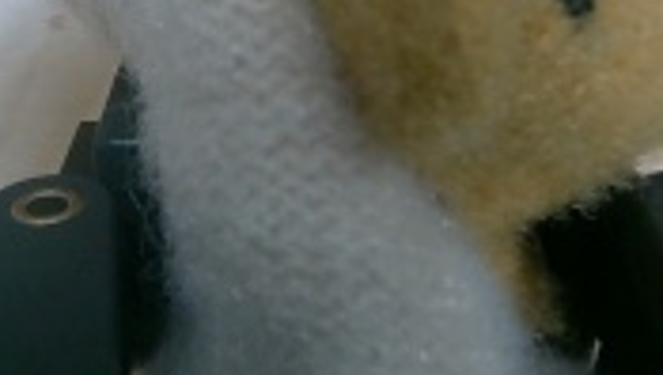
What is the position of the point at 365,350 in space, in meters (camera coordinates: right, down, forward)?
(0.003, 0.013, 0.071)

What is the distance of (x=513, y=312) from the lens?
0.08 m

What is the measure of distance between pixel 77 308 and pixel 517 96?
0.128 ft

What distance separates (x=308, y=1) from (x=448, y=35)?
12 mm

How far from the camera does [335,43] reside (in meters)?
0.07

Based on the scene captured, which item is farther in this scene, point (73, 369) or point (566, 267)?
point (566, 267)

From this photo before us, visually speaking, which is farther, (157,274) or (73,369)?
(157,274)

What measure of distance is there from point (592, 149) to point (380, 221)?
20 mm

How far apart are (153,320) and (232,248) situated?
1.4cm

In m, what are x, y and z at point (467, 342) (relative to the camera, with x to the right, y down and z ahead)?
(0.011, 0.013, 0.072)

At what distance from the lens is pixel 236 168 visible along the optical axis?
7.1 centimetres

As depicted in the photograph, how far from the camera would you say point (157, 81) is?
0.07m

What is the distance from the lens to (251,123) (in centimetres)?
7.0

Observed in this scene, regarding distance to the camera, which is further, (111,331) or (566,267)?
(566,267)

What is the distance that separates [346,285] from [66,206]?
0.092 ft

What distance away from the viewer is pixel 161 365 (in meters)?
0.08

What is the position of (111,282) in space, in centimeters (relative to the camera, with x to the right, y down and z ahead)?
(-1.8, 0.8, 6.7)

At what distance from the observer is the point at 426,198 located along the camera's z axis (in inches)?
2.86

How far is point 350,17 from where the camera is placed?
68 millimetres

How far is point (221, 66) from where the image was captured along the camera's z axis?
0.07 metres
